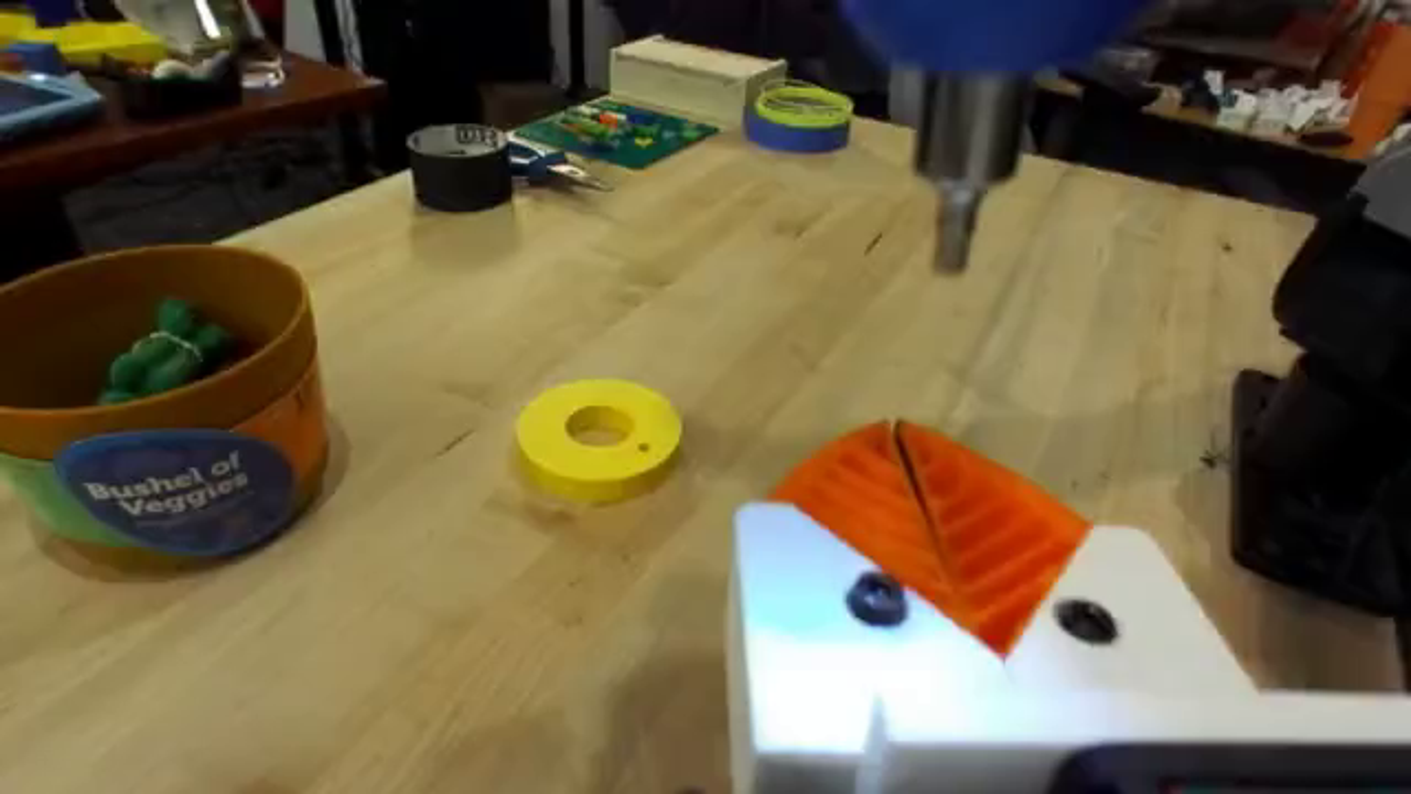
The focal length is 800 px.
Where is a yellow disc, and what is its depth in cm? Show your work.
Location: (600, 426)
Opposite edges: (519, 441), (677, 441)
Apparent span = 677 - 519 = 158 px
Real span ≈ 8.3 cm
Distance from the camera = focal length × real span / apparent span = 800 × 8.3 / 158 = 42.0 cm
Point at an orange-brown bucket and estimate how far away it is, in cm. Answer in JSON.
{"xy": [179, 473], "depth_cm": 31.7}
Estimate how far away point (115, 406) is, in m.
0.291
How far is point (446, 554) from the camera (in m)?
0.374
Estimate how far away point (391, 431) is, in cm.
44.4
